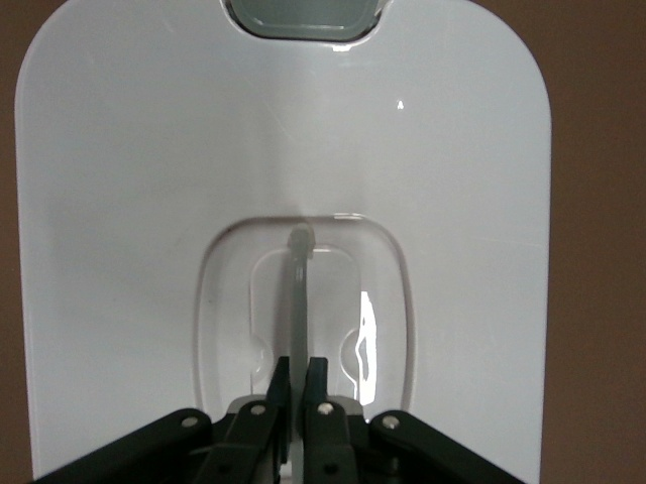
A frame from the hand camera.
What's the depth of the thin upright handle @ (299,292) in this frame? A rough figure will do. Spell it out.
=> sixteen centimetres
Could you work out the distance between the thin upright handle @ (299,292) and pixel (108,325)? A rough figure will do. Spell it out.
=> eight centimetres
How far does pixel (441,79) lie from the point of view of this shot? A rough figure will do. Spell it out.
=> seventeen centimetres
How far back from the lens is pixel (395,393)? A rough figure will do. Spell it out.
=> eighteen centimetres
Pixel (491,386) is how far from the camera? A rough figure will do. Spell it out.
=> eighteen centimetres
